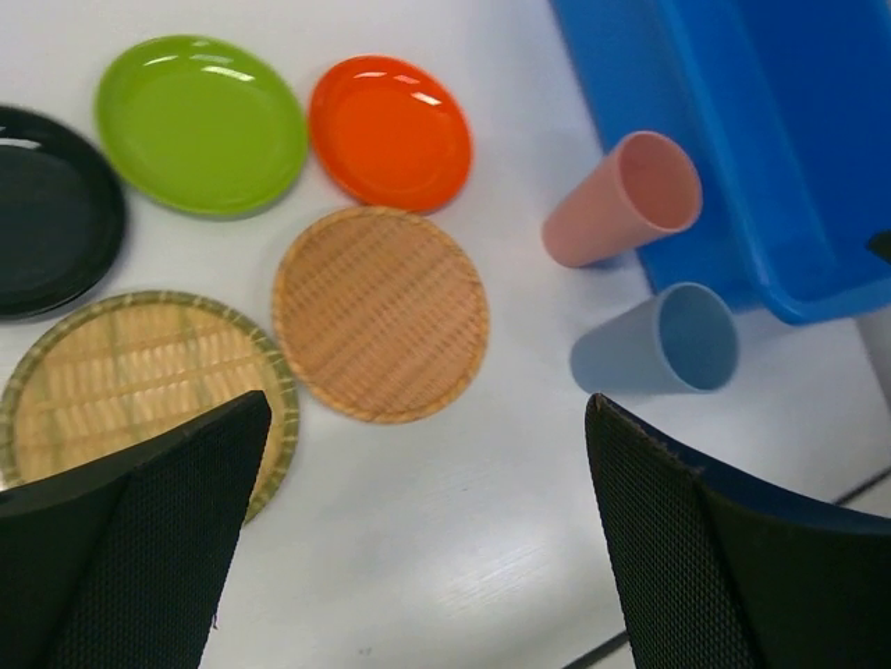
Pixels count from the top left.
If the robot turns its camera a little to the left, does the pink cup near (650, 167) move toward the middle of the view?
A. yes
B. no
B
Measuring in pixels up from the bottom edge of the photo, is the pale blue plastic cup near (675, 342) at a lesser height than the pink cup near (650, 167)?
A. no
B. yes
B
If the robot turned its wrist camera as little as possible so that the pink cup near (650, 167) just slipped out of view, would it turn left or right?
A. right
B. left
B
